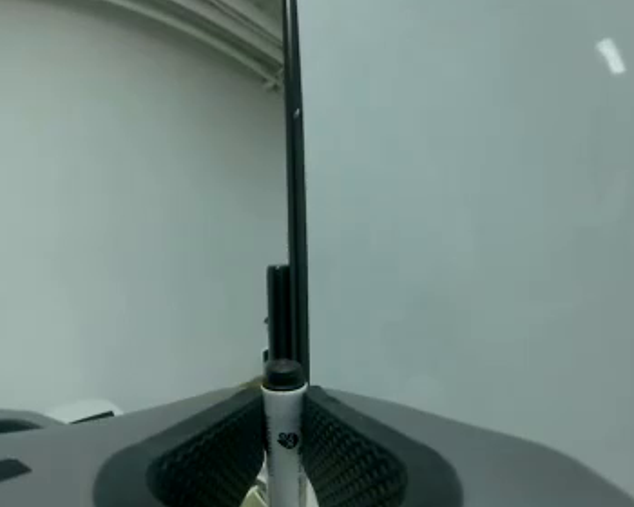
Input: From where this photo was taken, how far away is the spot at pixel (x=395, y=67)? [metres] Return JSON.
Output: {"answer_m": 0.133}
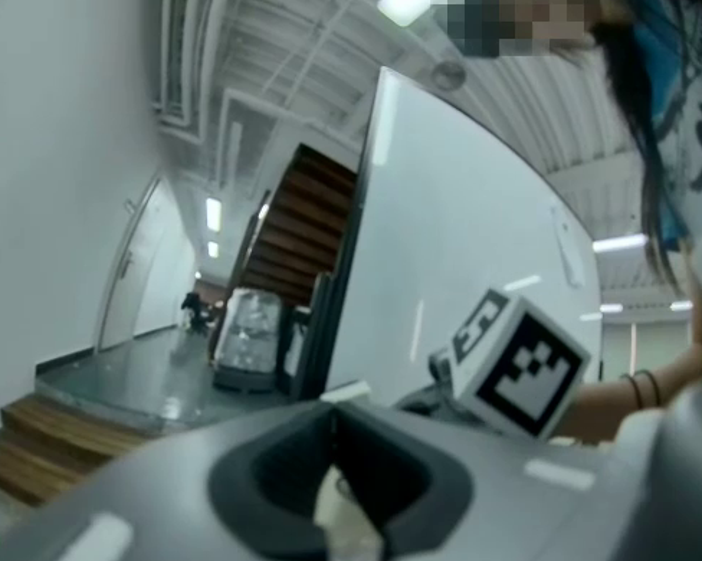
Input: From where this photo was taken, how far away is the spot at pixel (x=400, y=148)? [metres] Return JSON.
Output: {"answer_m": 0.381}
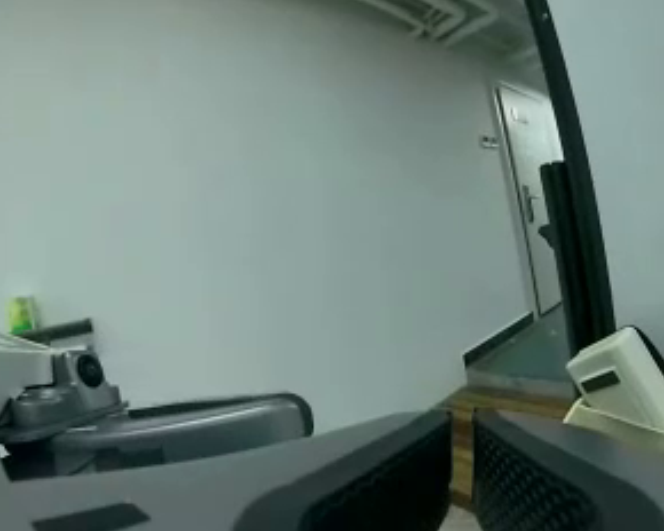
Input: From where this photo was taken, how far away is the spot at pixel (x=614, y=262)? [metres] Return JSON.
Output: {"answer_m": 0.180}
